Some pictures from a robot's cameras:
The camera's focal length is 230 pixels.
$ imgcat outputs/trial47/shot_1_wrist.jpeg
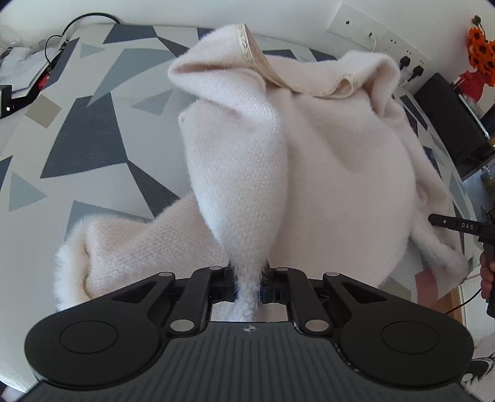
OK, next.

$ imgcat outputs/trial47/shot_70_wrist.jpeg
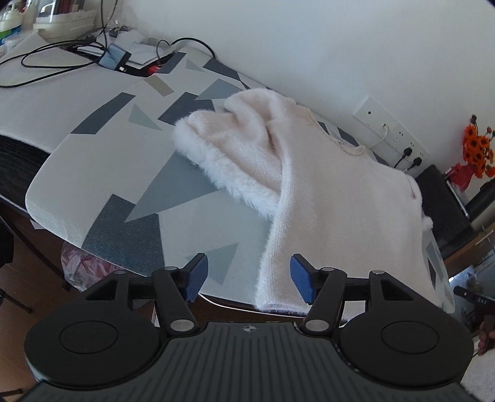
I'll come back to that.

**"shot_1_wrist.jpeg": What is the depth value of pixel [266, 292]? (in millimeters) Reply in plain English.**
101 mm from the camera.

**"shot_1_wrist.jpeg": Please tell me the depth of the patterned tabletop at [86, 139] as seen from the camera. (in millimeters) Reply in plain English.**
207 mm.

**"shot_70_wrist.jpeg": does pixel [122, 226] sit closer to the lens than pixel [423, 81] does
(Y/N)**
Y.

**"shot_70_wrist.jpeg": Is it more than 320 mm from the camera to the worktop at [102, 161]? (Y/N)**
N.

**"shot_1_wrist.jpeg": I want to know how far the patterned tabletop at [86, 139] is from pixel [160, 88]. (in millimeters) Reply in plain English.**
Roughly 119 mm.

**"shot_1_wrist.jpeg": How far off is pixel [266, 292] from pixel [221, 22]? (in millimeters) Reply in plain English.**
About 537 mm, straight-line.

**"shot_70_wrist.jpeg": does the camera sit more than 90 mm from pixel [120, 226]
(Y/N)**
Y.

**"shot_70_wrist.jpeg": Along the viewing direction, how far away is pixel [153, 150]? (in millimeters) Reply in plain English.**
That's 274 mm.

